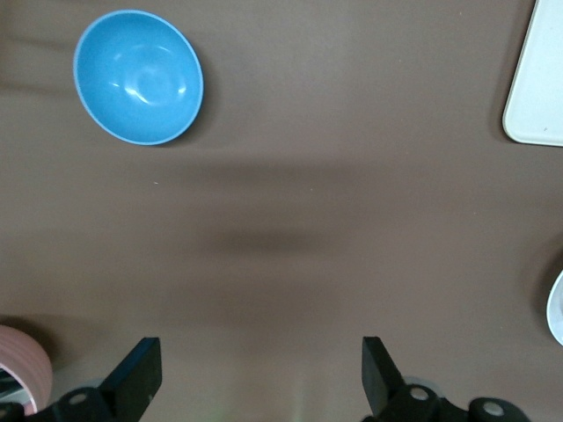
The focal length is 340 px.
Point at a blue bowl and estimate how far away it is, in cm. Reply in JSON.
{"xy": [138, 77], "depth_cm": 39.6}
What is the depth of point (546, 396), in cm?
59.0
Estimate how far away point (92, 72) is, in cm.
36.8
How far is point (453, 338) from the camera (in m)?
0.543
